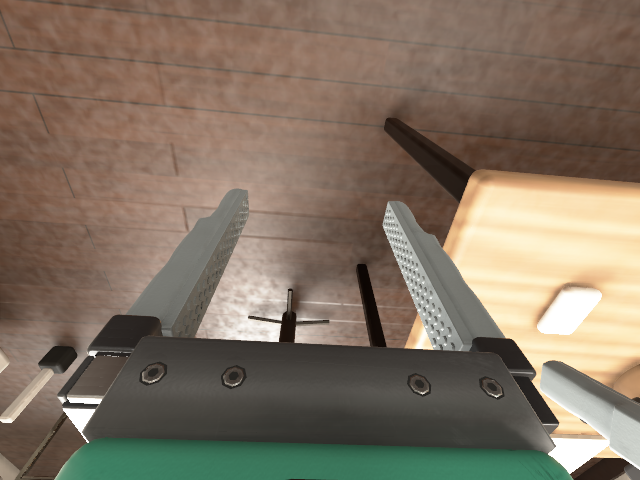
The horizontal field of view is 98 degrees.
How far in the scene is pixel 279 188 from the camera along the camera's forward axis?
1.164 metres

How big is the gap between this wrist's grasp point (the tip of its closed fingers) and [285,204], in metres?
1.054

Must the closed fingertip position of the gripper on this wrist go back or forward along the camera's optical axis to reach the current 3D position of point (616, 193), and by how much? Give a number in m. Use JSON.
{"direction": "forward", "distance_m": 0.204}

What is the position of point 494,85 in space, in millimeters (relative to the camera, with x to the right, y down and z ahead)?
(604, -535, 972)

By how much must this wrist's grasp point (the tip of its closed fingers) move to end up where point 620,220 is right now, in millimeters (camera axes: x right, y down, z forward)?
(420, -8, 223)

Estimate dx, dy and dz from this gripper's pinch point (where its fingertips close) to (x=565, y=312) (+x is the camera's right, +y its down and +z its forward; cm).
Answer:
(39.9, 13.6, 28.7)

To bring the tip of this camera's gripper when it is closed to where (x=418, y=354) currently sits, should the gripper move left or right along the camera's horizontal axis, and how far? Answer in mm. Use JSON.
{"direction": "right", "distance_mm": 23}

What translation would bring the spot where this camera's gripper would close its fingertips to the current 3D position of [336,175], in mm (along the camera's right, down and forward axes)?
(68, -242, 969)

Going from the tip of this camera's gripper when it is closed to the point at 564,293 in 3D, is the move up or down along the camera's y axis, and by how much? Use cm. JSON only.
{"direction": "down", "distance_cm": 10.4}

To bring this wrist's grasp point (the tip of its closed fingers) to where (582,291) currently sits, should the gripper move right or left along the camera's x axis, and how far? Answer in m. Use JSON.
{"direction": "right", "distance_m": 0.411}

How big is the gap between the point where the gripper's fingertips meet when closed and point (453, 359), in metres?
0.118

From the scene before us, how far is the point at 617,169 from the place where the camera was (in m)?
1.133

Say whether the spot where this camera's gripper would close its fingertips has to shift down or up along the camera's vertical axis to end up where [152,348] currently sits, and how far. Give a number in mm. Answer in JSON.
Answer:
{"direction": "down", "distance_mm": 41}

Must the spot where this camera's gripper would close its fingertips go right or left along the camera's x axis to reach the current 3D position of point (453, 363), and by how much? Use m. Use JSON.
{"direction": "right", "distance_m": 0.031}

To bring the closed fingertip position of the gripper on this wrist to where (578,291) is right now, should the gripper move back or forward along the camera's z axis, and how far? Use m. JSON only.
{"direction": "forward", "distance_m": 0.270}

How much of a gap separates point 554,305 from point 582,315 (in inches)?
1.84

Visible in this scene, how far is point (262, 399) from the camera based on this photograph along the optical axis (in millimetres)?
51

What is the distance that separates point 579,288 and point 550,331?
89 millimetres

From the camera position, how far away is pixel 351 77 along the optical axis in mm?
955

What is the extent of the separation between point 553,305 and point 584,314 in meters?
0.048
